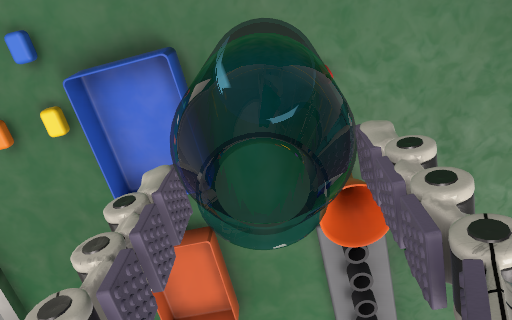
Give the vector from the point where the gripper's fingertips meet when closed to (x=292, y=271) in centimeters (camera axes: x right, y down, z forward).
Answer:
(6.5, 20.2, 65.8)

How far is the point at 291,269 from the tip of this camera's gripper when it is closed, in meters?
0.688

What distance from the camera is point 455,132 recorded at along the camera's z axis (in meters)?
0.686

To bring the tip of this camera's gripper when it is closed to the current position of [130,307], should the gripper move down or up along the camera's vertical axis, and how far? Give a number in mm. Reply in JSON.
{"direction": "down", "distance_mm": 27}

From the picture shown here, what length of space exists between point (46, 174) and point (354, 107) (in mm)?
533

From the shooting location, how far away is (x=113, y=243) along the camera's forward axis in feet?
0.384

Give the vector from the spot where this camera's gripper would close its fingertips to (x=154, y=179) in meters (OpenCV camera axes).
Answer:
(-0.041, -0.004, 0.003)

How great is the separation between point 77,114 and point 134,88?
0.308ft

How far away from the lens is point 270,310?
33.41 inches

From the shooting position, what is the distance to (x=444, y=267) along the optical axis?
103mm

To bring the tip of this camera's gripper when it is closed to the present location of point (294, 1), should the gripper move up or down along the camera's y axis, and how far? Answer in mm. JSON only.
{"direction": "up", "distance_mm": 239}

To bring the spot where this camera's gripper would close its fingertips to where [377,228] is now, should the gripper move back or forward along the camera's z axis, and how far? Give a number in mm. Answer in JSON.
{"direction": "forward", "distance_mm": 468}

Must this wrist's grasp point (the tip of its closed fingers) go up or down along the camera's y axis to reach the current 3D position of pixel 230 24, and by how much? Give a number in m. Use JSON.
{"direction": "up", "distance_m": 0.210}

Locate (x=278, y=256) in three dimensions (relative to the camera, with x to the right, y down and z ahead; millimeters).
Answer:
(42, 181, 794)

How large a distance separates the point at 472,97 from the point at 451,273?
65.3 centimetres

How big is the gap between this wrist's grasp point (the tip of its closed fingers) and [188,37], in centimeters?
53.1

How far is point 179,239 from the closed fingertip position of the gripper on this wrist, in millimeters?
37

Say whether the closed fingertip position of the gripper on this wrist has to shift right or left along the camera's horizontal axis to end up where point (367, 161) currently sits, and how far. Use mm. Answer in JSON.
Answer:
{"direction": "right", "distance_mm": 32}

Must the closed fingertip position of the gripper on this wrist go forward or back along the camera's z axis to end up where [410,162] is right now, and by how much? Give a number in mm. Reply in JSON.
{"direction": "back", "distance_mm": 27}

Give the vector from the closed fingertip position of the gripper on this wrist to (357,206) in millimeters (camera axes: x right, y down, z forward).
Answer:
(153, 62, 508)
